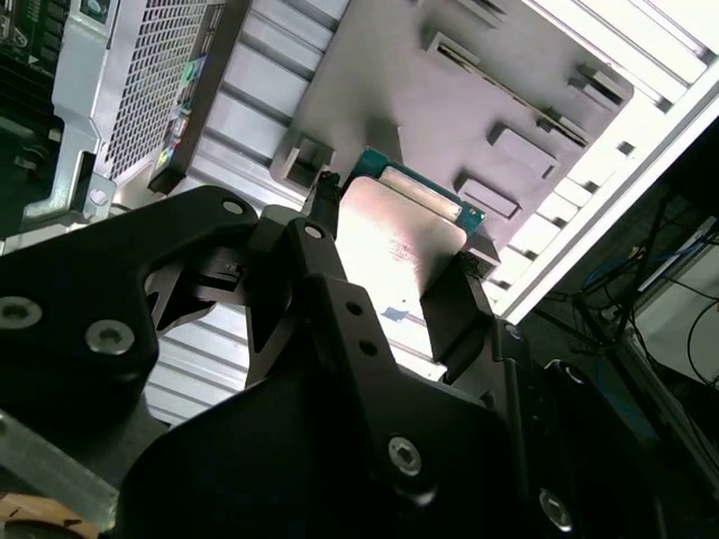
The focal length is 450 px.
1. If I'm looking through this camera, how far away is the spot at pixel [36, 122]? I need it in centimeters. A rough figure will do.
34 cm
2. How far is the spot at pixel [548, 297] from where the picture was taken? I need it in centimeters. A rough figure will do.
139 cm
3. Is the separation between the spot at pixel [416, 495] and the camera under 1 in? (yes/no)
no
